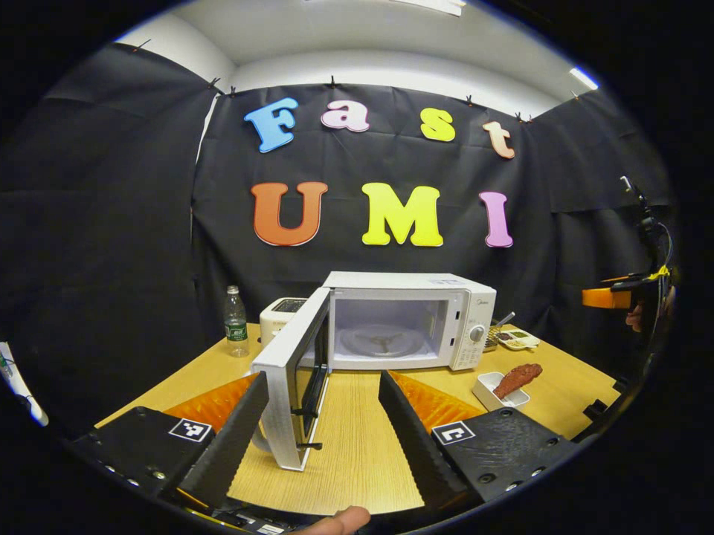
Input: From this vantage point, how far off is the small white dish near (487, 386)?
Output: 0.379 m.
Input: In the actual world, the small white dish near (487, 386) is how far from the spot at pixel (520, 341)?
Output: 0.390 m.
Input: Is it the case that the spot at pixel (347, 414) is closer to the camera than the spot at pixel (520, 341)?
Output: Yes.
